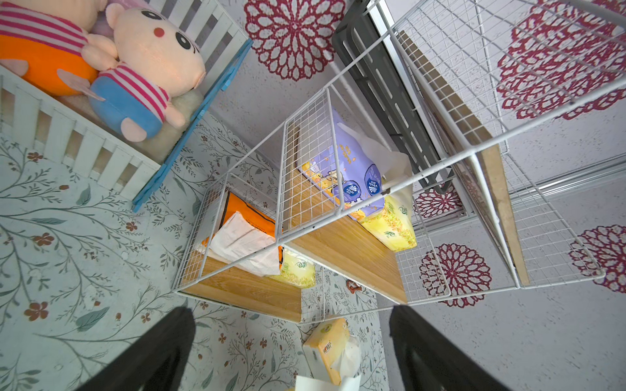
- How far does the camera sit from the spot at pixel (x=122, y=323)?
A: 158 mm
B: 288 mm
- B: 288 mm
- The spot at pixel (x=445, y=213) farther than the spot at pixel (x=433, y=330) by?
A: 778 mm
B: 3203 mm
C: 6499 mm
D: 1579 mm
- A: 778 mm
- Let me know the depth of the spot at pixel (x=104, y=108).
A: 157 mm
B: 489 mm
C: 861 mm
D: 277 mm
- D: 277 mm
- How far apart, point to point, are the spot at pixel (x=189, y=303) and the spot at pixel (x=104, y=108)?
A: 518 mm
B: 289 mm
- B: 289 mm
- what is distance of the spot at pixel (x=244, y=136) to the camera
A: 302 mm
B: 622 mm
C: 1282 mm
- B: 622 mm
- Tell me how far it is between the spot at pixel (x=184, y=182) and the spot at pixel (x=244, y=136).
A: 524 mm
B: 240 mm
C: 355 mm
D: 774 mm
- B: 240 mm
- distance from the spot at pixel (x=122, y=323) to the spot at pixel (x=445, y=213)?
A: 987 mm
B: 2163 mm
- A: 987 mm
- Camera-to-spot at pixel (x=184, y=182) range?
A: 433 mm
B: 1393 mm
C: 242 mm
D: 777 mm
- A: 433 mm
